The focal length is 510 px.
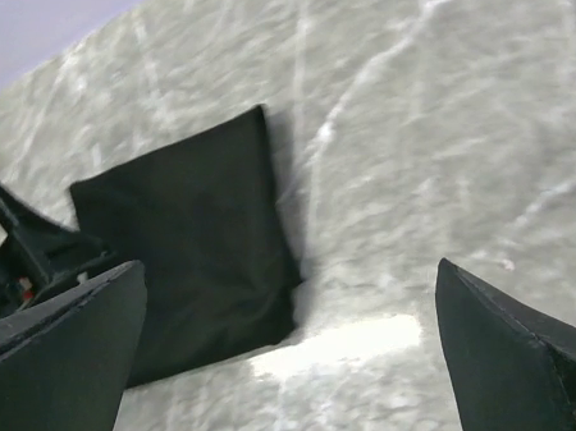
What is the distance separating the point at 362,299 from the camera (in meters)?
0.381

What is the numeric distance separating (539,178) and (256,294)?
0.757ft

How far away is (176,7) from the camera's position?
0.575 metres

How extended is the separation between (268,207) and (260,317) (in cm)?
9.4

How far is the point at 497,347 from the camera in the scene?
0.099 metres

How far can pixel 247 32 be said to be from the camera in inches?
20.10

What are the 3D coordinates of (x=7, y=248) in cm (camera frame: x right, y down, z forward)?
(-22.1, 2.6, 40.2)

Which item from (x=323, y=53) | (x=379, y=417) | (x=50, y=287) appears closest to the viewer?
(x=379, y=417)

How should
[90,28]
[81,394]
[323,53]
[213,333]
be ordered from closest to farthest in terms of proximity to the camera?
[81,394] < [213,333] < [323,53] < [90,28]

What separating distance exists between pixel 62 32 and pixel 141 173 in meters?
0.261

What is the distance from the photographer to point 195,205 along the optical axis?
472mm

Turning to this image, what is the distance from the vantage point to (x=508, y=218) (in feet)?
1.131

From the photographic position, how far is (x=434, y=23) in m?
0.412

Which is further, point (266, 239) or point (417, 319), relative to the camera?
point (266, 239)

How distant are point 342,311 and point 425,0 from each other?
10.63 inches

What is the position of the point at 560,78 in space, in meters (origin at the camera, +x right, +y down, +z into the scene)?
(0.196, -0.099, 0.352)

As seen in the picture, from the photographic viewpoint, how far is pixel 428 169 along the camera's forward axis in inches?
15.06

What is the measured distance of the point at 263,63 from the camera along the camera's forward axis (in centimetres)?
49.1

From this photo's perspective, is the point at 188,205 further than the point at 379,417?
Yes

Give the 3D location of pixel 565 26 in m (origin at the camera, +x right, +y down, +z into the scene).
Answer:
(0.204, -0.140, 0.360)

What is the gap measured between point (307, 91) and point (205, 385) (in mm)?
273

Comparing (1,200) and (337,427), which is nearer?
(337,427)

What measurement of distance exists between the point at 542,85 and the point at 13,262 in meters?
0.423
